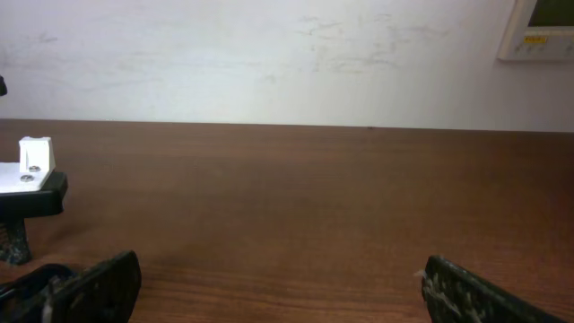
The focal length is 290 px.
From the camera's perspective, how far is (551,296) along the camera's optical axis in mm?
273

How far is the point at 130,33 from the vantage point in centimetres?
56.6

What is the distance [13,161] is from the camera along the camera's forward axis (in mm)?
508

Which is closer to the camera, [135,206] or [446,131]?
[135,206]

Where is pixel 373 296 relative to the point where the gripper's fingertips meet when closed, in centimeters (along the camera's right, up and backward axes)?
(8.5, -9.4, -18.0)

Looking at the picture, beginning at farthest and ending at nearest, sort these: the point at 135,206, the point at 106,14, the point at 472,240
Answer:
the point at 106,14 → the point at 135,206 → the point at 472,240

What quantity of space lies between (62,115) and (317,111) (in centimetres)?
58.7

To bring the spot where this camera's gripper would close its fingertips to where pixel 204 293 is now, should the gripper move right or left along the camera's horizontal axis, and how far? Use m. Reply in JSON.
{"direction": "left", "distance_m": 0.076}

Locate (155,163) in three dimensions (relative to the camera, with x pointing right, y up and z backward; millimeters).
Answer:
(-221, -5, -498)

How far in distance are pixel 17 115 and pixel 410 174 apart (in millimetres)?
863

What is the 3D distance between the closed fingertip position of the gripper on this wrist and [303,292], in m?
0.208

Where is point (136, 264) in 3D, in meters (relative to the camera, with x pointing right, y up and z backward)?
(-0.048, -0.033, -0.093)

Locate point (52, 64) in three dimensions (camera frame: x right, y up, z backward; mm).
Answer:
(-490, 204, -609)

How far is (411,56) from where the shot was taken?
1.793ft

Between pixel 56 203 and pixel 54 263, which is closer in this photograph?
pixel 56 203

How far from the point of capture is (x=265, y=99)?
0.611 meters

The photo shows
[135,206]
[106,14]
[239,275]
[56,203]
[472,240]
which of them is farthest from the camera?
[106,14]

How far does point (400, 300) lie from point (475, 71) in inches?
19.06

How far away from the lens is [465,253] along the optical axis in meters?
0.320

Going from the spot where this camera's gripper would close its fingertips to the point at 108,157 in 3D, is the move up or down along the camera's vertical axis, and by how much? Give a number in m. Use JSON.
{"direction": "up", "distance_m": 0.041}

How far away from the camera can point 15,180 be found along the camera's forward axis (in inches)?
9.19

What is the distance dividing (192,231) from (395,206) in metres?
0.266

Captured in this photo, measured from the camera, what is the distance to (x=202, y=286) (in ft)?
0.940

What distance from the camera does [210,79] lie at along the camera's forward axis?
59.9 cm

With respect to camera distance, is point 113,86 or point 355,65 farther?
point 113,86

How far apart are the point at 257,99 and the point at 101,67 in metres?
0.333

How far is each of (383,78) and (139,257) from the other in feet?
1.676
